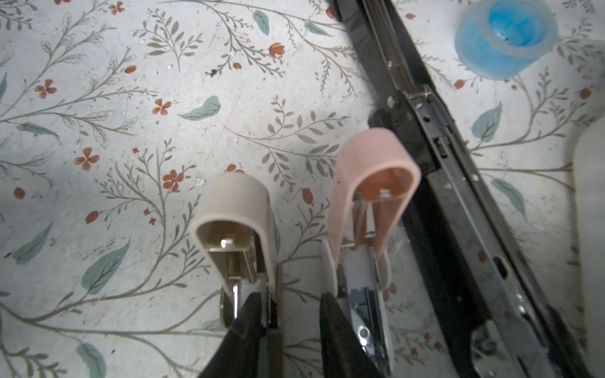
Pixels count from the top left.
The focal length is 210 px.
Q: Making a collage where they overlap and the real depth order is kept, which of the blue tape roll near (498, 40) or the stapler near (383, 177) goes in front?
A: The stapler
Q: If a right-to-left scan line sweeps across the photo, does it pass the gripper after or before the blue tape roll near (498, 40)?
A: After
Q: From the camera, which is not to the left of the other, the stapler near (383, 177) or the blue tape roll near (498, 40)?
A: The blue tape roll
